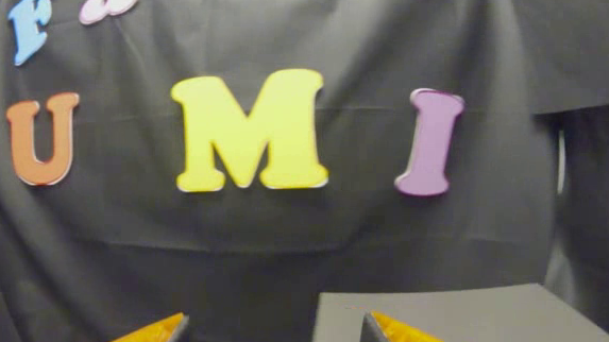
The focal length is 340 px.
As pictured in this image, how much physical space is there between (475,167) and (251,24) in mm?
326

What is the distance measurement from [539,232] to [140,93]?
55.1cm

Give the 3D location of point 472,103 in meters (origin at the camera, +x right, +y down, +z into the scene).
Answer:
(0.200, -0.093, 0.365)

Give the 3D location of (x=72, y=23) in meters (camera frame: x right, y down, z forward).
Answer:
(-0.344, -0.264, 0.381)

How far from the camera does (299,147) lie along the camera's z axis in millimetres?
373

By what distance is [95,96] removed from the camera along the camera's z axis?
0.386 m

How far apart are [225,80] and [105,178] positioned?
21.4cm

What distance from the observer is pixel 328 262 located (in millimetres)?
387

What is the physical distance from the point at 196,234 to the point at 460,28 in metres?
0.440

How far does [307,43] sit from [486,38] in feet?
0.753

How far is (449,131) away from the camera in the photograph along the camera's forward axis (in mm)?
368

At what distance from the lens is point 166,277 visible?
1.314 ft

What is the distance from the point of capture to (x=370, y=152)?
37.2 centimetres

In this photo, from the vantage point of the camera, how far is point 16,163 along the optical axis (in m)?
0.395

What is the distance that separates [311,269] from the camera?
0.389m

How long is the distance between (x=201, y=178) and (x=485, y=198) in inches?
13.30

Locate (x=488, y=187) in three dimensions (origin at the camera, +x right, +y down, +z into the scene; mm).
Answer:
(222, 20, 370)

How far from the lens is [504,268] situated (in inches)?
14.68
